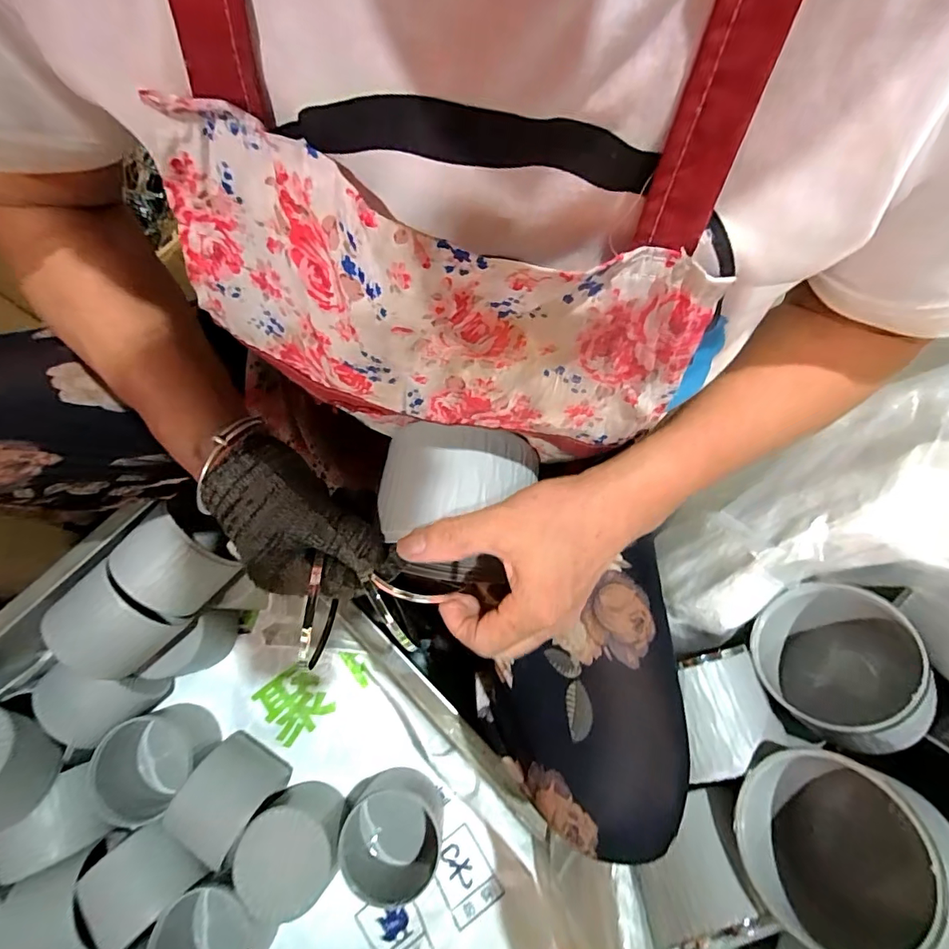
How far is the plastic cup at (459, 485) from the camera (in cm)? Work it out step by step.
Opposite edges: (380, 480), (537, 480)
Actual span ≈ 10.5 cm
Span in pixels = 537 - 380 = 157 px
Focal length ≈ 480 px
Distance from the camera = focal length × actual span / span in pixels = 480 × 10.5 / 157 = 32.1 cm
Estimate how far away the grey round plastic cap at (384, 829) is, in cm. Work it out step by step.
Opposite edges: (390, 768), (390, 908)
Actual span ≈ 15.6 cm
Span in pixels = 908 - 768 = 140 px
Distance from the camera = focal length × actual span / span in pixels = 480 × 15.6 / 140 = 53.5 cm
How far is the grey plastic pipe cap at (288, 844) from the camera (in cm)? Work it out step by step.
Opposite edges: (338, 790), (249, 912)
Actual span ≈ 17.0 cm
Span in pixels = √((338 - 249)² + (912 - 790)²) = 151 px
Distance from the camera = focal length × actual span / span in pixels = 480 × 17.0 / 151 = 54.0 cm
